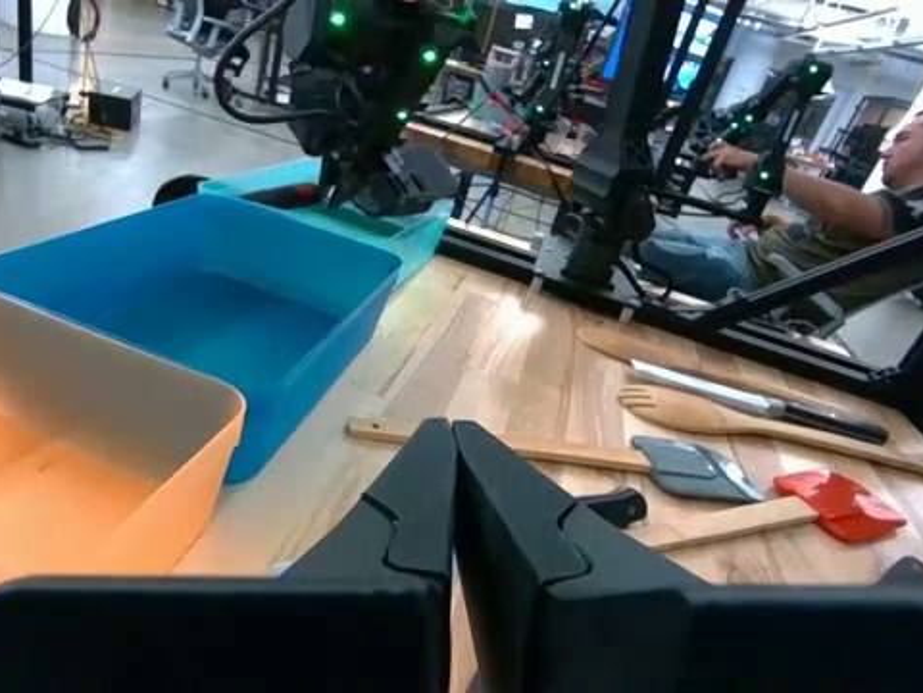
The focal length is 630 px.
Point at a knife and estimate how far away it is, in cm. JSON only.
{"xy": [797, 412], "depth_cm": 57.6}
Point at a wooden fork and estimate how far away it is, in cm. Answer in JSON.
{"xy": [677, 410], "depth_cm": 52.8}
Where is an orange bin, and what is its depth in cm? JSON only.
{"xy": [0, 451], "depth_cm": 30.7}
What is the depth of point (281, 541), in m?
0.302
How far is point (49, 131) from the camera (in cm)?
358.2
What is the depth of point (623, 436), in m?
0.475
